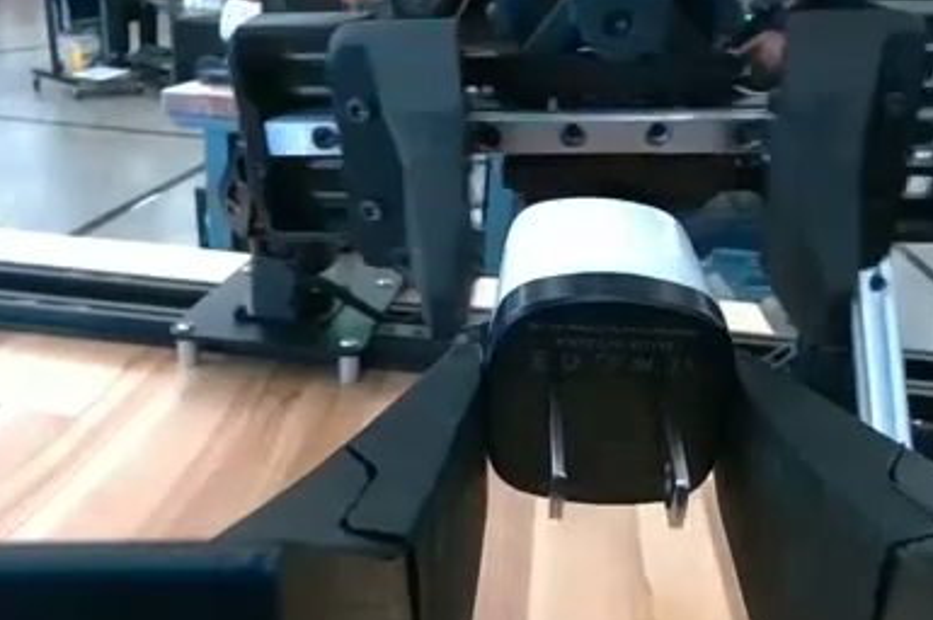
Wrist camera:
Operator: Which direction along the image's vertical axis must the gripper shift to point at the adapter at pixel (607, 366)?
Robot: Move up in the image.
